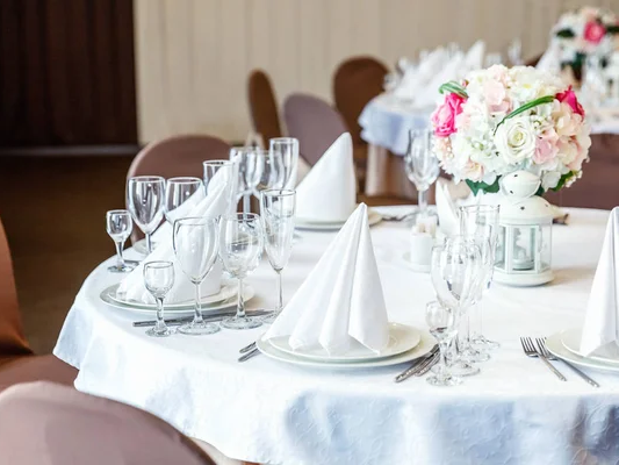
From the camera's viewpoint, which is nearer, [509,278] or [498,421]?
[498,421]

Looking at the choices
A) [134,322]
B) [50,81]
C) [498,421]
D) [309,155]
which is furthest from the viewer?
[50,81]

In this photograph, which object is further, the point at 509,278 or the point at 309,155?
the point at 309,155

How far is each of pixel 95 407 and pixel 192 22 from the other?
28.8 ft

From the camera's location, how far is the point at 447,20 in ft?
33.0

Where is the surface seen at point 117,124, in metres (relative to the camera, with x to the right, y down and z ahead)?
(-1.75, -0.98, 9.81)

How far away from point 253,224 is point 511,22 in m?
8.63

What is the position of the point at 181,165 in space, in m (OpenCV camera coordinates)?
(-0.43, -0.22, 3.60)

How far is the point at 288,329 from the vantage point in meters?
1.85

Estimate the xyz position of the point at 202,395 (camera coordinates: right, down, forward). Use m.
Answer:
(-0.18, 0.27, 1.81)

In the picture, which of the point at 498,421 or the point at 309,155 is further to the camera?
the point at 309,155

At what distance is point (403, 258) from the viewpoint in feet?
8.16

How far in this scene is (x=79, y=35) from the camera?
9.61 meters

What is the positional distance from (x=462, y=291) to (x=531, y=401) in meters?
0.20

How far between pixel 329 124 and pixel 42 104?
518 centimetres

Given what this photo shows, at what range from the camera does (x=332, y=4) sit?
9.88 m

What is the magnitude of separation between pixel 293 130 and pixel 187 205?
3256 millimetres

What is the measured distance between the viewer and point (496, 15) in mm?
10105

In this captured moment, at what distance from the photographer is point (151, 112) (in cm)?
983

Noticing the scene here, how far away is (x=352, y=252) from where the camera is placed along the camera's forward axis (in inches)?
73.9

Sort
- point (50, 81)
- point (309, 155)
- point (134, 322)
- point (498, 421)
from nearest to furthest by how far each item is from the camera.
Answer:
point (498, 421) → point (134, 322) → point (309, 155) → point (50, 81)

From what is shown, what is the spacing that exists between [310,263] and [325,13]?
7.70m

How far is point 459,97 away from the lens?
7.62 feet
